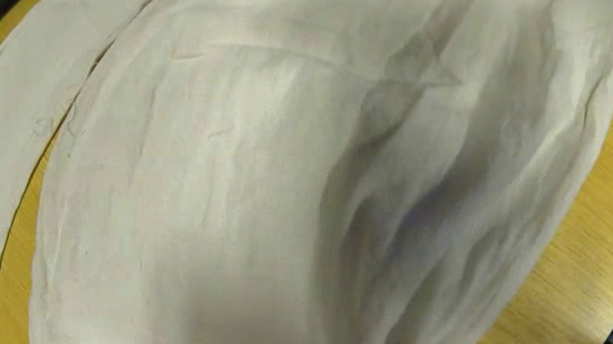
1. Can you tell how far the surface at [411, 283] is from the camera? (in centimeters)
11.5 centimeters, roughly.
2. The surface at [396, 17] is how far from the camera? (in centimeters)
The depth is 13.6 centimeters.
3. I want to know how far the surface at [396, 17] is from the surface at [226, 173]. (in centimeters)
I get 9.9 centimeters.
4. How much farther from the viewer is the surface at [268, 78] than the surface at [532, 180]? (in centimeters)
It's 2.6 centimeters deeper.
5. Find the distance between the surface at [148, 212] and the camera. (in centimeters)
Roughly 14.4 centimeters from the viewpoint.
